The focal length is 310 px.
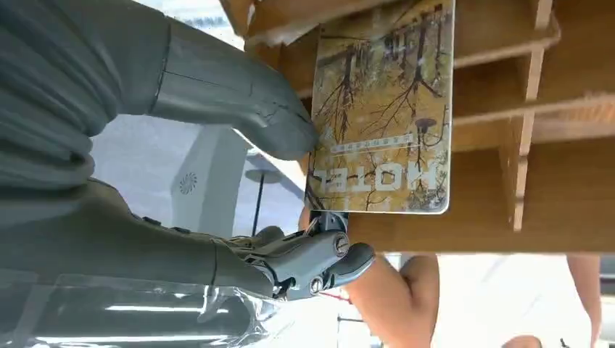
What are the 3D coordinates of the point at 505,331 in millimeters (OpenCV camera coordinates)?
(370, 291, 581)

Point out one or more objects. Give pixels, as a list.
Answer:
- hotel card (384,108)

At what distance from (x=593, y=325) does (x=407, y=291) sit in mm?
385

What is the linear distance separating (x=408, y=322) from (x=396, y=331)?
0.029m

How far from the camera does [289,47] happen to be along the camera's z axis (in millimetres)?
156

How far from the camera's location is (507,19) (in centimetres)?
10.4

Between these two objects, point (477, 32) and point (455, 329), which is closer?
point (477, 32)

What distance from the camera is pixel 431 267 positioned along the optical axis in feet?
2.002

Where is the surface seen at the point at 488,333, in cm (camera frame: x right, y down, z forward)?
(33.6, 29.4, 57.9)

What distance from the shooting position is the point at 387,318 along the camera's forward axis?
57.5 centimetres

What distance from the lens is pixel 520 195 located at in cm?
14.2

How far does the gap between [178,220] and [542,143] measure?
1261 mm

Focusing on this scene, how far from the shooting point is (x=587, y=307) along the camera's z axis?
2.022ft

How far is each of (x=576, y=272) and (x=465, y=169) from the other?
0.642 metres

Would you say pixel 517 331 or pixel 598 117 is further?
pixel 517 331

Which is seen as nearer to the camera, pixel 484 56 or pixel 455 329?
pixel 484 56

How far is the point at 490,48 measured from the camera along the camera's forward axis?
10.3cm

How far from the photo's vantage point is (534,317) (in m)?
0.589
